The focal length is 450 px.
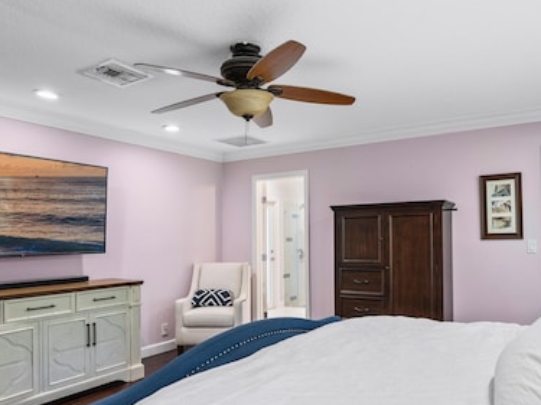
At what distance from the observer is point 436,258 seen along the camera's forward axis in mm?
3829

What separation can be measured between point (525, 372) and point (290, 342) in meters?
1.10

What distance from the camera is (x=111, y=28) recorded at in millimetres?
2501

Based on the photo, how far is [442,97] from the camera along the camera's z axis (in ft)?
11.6

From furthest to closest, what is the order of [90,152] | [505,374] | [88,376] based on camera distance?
1. [90,152]
2. [88,376]
3. [505,374]

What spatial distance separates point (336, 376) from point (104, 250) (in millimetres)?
3354

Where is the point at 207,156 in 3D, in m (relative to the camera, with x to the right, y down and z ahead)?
(-0.76, -0.55, 5.67)

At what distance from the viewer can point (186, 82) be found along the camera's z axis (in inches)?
130

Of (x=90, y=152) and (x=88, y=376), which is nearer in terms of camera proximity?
(x=88, y=376)

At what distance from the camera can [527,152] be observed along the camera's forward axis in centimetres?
388

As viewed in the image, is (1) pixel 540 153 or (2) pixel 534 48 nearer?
(2) pixel 534 48

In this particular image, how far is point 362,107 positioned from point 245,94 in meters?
1.66

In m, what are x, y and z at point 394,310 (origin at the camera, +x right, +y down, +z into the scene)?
(1.14, 0.99, 3.98)

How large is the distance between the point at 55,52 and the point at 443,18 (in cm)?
220

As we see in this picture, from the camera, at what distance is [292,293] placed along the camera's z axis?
7.62 meters

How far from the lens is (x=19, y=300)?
3356mm

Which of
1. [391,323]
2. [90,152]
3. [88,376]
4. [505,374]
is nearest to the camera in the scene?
[505,374]

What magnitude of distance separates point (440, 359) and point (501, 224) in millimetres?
2721

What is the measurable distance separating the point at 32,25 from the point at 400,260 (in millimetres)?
3164

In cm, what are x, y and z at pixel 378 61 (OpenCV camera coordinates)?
(69, -88, 285)

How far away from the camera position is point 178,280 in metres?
5.24

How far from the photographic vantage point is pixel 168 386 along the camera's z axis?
154 cm

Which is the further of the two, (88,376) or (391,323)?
(88,376)
